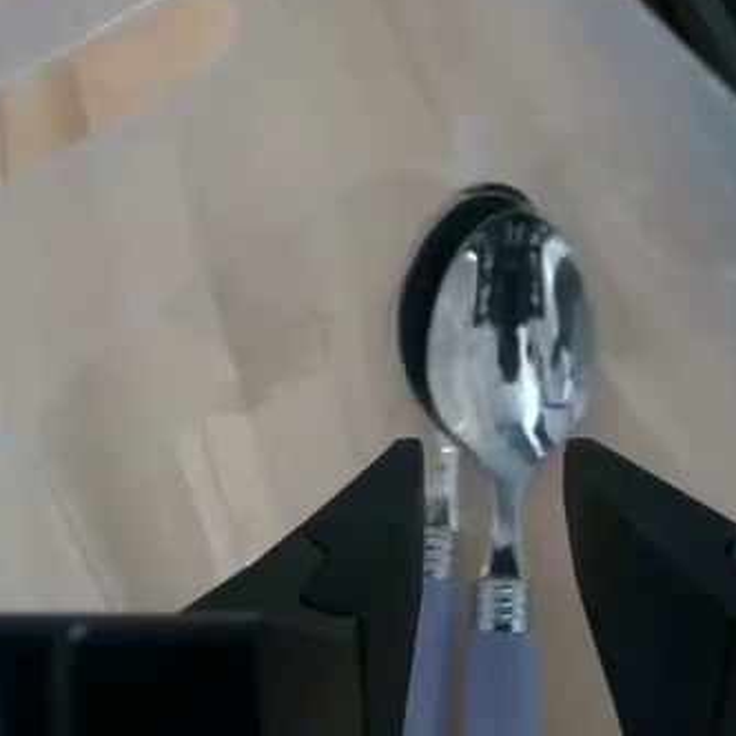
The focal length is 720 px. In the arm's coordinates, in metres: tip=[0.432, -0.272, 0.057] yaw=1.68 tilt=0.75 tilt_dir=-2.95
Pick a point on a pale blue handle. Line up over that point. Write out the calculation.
Pale blue handle: pixel (502, 661)
Going straight down, the gripper lands at: (502, 504)
Offset right in the picture ~ -0.001 m
Offset up in the picture ~ -0.029 m
Picture right, in the arm's axes = (cos(yaw), sin(yaw)) = (cos(1.68), sin(1.68)) = (-0.109, 0.994)
Picture up, in the arm's axes = (-sin(yaw), cos(yaw)) = (-0.994, -0.109)
Move = offset right * picture right + offset up * picture up = -0.001 * (-0.109, 0.994) + (-0.029) * (-0.994, -0.109) = (0.029, 0.002) m
New position = tip + move = (0.432, -0.272) + (0.029, 0.002) = (0.461, -0.270) m
Distance to move = sqrt(0.029**2 + 0.002**2) = 0.029 m
Lined up to begin with (within 0.02 m)? 0.029 >= 0.02, so no
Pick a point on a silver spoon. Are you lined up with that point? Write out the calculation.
Silver spoon: pixel (513, 318)
Going straight down, the gripper lands at: (502, 504)
Offset right in the picture ~ 0.003 m
Offset up in the picture ~ 0.034 m
Picture right, in the arm's axes = (cos(yaw), sin(yaw)) = (cos(1.68), sin(1.68)) = (-0.109, 0.994)
Picture up, in the arm's axes = (-sin(yaw), cos(yaw)) = (-0.994, -0.109)
Move = offset right * picture right + offset up * picture up = 0.003 * (-0.109, 0.994) + 0.034 * (-0.994, -0.109) = (-0.034, -0.001) m
New position = tip + move = (0.432, -0.272) + (-0.034, -0.001) = (0.398, -0.273) m
Distance to move = sqrt((-0.034)**2 + (-0.001)**2) = 0.034 m
Lined up (within 0.02 m)? 0.034 >= 0.02, so no
